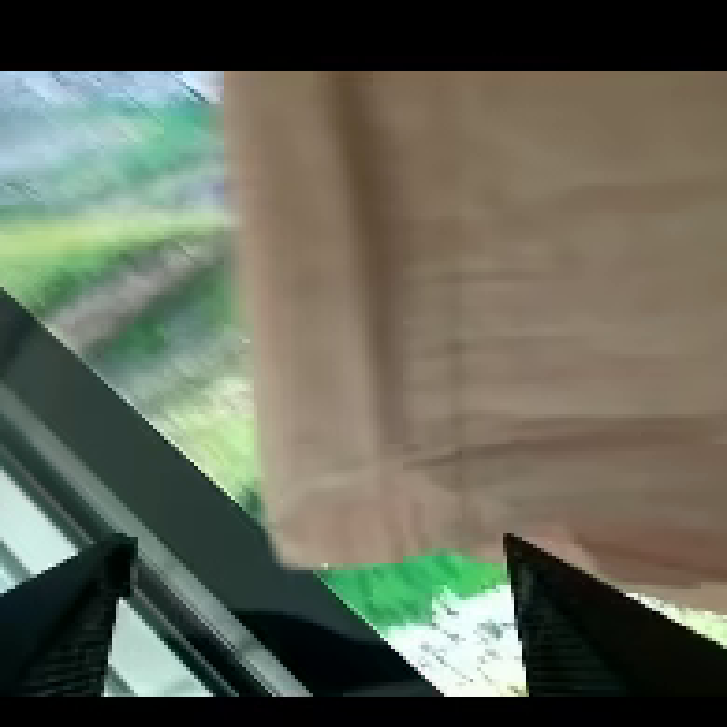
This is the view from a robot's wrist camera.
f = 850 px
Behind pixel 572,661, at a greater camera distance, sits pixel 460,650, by 0.20 m.
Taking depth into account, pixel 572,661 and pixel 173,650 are 0.27 m apart.
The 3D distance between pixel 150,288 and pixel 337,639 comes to 0.18 m.
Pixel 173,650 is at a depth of 0.36 m.
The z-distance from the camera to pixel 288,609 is 0.35 m.
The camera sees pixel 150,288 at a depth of 0.39 m.
